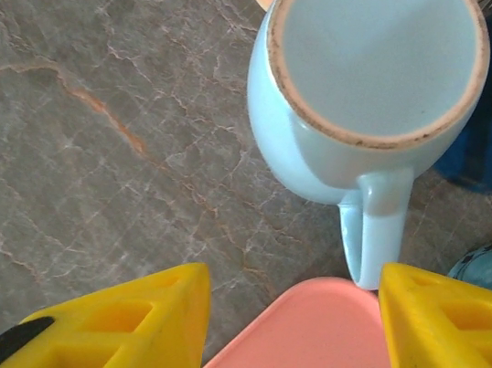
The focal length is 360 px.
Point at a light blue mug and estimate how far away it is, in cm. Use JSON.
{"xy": [363, 48], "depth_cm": 9.1}
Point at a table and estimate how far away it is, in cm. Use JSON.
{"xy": [89, 112], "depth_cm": 19.5}
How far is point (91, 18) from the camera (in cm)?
20.3
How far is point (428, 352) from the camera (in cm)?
6.3
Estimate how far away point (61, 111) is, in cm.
19.5
